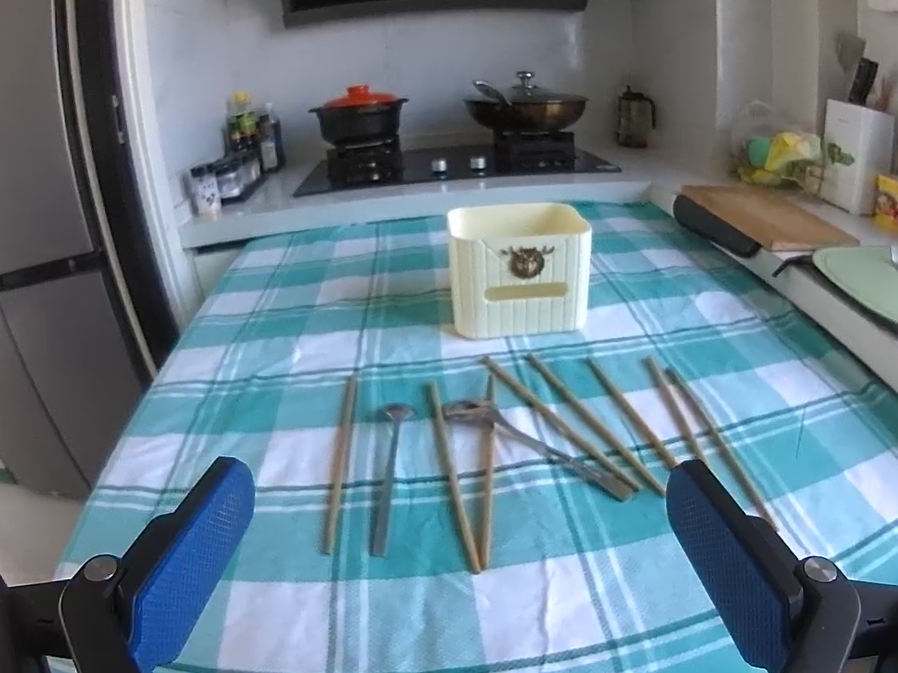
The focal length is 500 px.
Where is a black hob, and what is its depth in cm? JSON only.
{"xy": [379, 162], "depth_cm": 116.6}
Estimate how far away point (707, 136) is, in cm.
106.5
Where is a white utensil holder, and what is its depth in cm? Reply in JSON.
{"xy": [516, 260], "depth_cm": 53.3}
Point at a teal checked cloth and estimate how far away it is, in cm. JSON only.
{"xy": [343, 667], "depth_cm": 24.4}
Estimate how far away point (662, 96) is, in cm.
124.0
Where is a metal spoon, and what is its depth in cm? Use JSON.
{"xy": [397, 412], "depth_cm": 46.1}
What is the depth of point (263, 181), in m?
1.21
